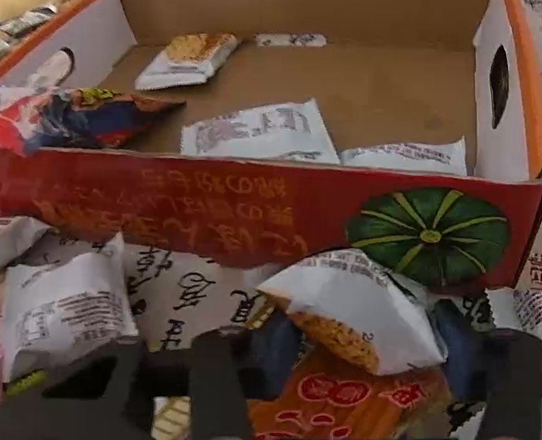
Question: Can you tell how far the flat orange-and-gold wrapped bar @ 346,402 is from the camera? Use centimeters.
Answer: roughly 13.7 cm

Question: Report the point-to-point distance between the surface at 444,241 and the surface at 122,407. Use centimeters.
Answer: roughly 12.6 cm

Question: For this image, determine the depth of the surface at 122,407. Use centimeters.
Answer: roughly 7.0 cm

